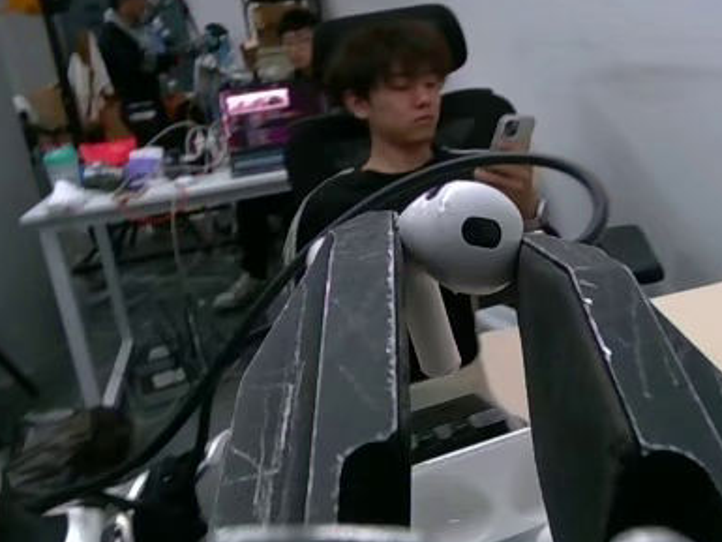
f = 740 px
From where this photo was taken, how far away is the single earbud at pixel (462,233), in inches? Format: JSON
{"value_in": 3.8}
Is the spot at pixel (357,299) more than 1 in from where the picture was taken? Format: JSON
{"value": true}
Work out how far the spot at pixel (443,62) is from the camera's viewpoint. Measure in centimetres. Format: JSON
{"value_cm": 95.1}
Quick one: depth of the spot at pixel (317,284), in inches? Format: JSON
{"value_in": 3.0}
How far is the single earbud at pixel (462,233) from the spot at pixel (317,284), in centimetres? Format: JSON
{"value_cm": 2.8}
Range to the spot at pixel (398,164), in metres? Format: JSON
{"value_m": 1.000}
